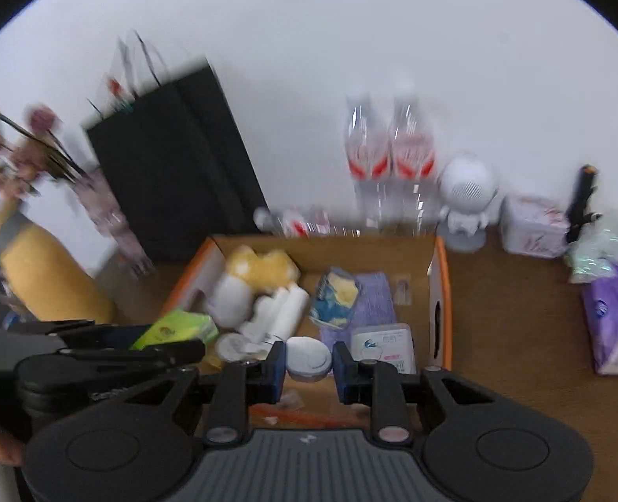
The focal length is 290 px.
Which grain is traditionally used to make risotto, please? Short-grain rice, such as Arborio.
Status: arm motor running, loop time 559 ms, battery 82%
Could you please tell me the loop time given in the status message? The loop time is 559 ms.
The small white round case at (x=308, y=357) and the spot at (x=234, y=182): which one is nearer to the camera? small white round case at (x=308, y=357)
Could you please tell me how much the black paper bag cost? I'm afraid the photo doesn't show what the bag cost, so I can't tell.
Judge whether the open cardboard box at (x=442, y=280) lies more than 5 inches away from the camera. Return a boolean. true
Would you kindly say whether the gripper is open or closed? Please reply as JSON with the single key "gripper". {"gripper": "closed"}
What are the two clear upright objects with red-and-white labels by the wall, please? They are plastic bottles.
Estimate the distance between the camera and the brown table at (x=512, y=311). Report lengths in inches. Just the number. 11.9
